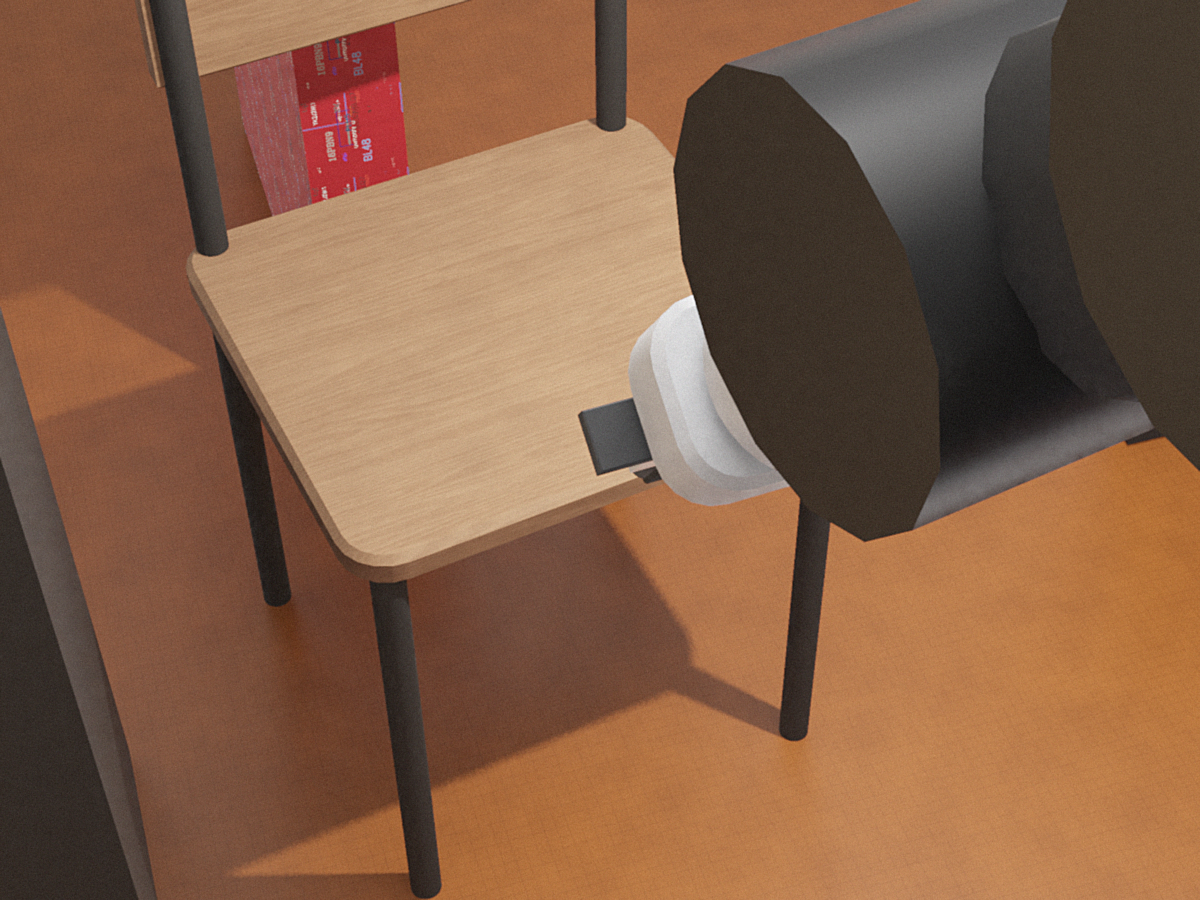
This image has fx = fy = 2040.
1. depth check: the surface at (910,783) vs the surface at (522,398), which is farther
surface at (910,783)
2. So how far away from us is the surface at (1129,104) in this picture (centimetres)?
29
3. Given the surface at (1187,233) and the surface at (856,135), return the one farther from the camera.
surface at (856,135)
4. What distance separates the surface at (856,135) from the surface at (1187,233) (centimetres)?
8
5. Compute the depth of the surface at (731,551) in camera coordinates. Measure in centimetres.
210
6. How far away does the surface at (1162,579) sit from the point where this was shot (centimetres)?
207
